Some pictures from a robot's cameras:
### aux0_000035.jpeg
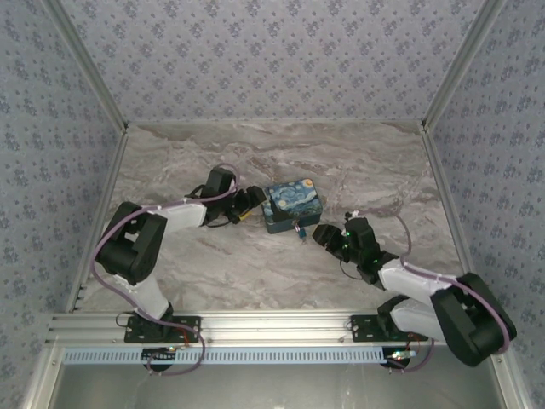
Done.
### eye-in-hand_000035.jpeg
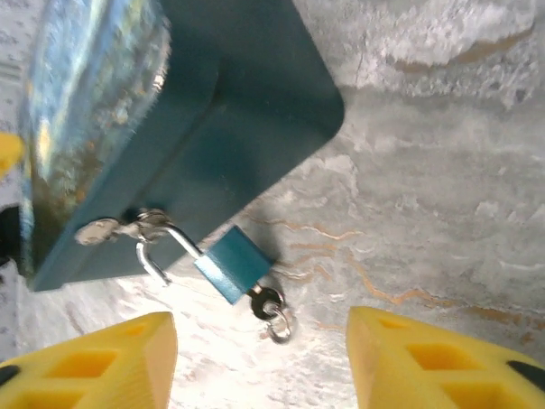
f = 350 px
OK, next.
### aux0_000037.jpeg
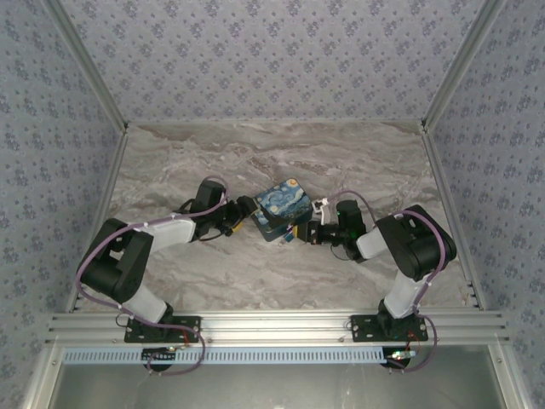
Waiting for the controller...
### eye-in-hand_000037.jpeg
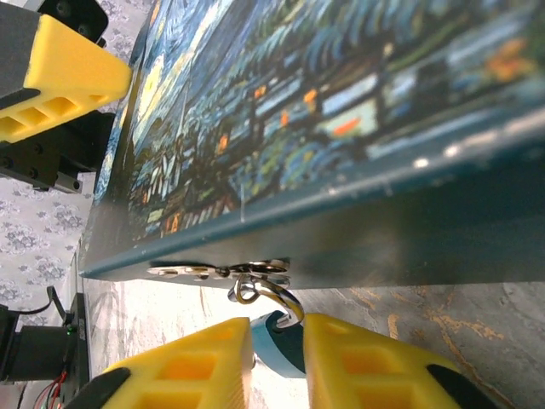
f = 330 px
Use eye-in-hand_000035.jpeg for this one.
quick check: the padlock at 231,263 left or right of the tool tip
Left

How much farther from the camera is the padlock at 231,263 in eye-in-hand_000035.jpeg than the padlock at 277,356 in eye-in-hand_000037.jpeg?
3.8 cm

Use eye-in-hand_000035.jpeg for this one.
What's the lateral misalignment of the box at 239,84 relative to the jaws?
0.6 cm left

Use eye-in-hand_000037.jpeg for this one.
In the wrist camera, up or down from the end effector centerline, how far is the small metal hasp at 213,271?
1.9 cm up

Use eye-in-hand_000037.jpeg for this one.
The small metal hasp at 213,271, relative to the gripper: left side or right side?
Left

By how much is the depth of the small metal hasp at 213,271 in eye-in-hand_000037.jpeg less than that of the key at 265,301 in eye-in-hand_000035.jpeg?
6.3 cm

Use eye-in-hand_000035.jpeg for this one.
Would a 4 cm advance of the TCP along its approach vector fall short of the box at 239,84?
No

